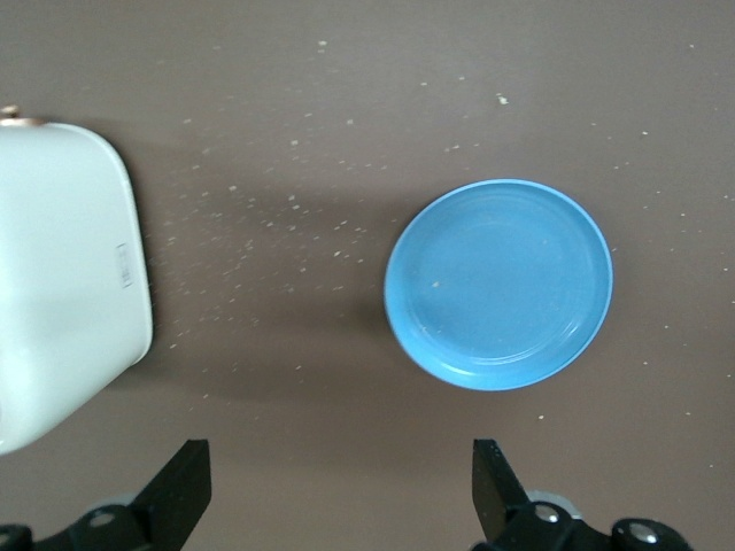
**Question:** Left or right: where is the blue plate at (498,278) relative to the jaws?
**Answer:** Should be right.

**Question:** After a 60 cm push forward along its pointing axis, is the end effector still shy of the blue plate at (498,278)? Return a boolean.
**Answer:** false

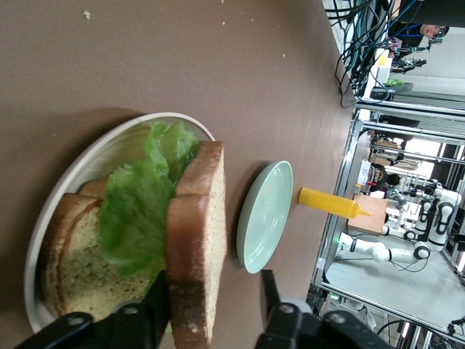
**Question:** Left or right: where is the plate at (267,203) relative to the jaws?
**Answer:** Should be right.

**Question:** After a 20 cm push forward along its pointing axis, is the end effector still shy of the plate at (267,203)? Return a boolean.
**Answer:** true

